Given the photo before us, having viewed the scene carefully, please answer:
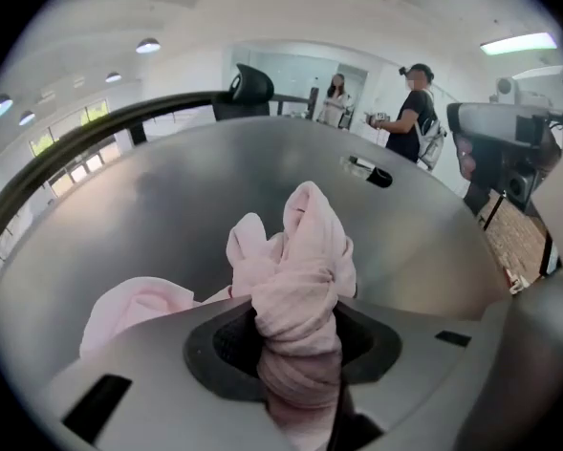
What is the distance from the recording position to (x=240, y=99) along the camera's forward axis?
0.48m

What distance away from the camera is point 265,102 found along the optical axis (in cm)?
66.4

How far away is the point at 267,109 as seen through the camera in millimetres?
713

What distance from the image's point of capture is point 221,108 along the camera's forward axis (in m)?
0.44

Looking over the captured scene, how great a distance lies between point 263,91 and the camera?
567 millimetres
